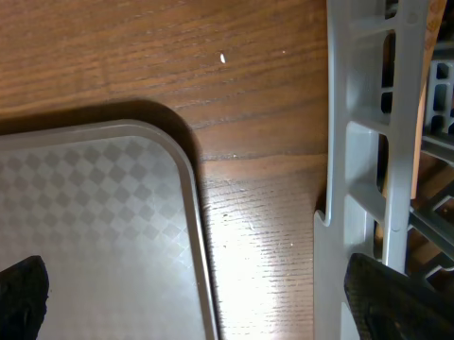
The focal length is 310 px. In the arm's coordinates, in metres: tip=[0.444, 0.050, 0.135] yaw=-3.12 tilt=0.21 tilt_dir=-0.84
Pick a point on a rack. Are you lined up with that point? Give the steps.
Rack: at (334, 250)
Where the gripper would land: (216, 163)
Offset right in the picture ≈ 0.078 m
Offset up in the picture ≈ -0.043 m
Picture right, in the arm's axes = (cos(yaw), sin(yaw)) = (cos(-3.12), sin(-3.12)) = (-1.000, -0.022)
Picture up, in the arm's axes = (-sin(yaw), cos(yaw)) = (0.022, -1.000)
Move = offset right · picture right + offset up · picture up = 0.078 · (-1.000, -0.022) + (-0.043) · (0.022, -1.000) = (-0.079, 0.041) m
Target = tip + move = (0.444, 0.050) + (-0.079, 0.041) = (0.365, 0.091) m
Distance to move = √((-0.079)² + 0.041²) = 0.089 m
Lined up (within 0.02 m)? 0.089 ≥ 0.02, so no
